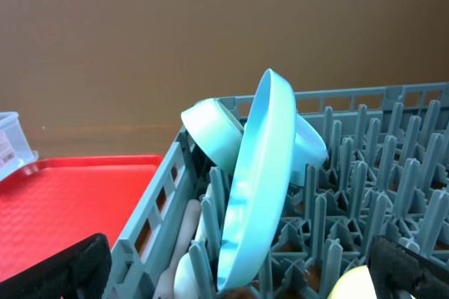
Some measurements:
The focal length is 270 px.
does the gripper need to shift left to line up with the red tray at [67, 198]
Write 1 for yes and 0 for no. -> 1
Is the pale blue plate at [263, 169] beyond where the jaws end up after a 2.1 centimeters advance along their pointing direction? Write 1 for yes and 0 for no. -> 1
What is the projected distance from the fingertips to the red tray along the approach direction? -> 27.8 centimeters
If I want the fingers aimed exactly at the pale blue plate, how do I shift them without going forward? -> 1.2 centimeters right, 0.4 centimeters up
